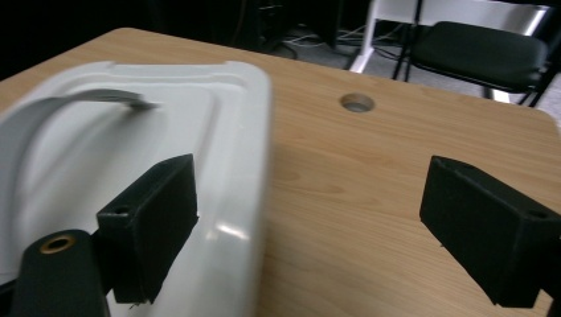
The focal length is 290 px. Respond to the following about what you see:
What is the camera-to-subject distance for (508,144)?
1.129 ft

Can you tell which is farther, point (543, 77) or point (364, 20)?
point (364, 20)

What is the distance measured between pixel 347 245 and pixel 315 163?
0.341ft

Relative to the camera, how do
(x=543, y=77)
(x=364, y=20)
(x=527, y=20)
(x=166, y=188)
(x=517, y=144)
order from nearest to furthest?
(x=166, y=188), (x=517, y=144), (x=543, y=77), (x=527, y=20), (x=364, y=20)

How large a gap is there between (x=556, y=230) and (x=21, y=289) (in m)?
0.10

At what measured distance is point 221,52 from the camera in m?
0.54

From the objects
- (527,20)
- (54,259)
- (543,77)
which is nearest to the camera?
(54,259)

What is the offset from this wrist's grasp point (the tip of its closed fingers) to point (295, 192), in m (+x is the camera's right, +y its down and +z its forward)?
(0.007, 0.029, 0.187)

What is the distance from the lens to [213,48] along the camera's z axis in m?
0.55

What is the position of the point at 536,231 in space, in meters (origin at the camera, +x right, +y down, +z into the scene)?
(0.055, 0.016, 0.062)

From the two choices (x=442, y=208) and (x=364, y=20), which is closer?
(x=442, y=208)

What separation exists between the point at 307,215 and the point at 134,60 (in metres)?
0.45

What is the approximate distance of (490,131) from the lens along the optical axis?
36.1 centimetres

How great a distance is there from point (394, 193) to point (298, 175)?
4.01 inches

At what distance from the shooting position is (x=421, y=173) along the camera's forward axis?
31.4cm

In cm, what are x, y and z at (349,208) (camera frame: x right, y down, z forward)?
(6.9, 4.9, 28.4)

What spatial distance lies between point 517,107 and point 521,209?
43.9 cm

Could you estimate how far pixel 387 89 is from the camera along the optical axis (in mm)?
434

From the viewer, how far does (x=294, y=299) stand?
0.23m

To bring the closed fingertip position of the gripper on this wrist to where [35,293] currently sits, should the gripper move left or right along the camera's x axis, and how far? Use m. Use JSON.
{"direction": "left", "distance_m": 0.049}

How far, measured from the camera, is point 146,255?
0.07 m

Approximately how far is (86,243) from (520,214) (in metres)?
0.09

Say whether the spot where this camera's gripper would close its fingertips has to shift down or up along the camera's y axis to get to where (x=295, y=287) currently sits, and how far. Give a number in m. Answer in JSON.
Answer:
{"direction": "down", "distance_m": 0.098}

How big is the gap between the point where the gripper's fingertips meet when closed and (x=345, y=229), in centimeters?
17.4

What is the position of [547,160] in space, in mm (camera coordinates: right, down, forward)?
(303, 3, 324)

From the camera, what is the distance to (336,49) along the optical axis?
194.4cm

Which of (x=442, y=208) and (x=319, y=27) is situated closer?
(x=442, y=208)
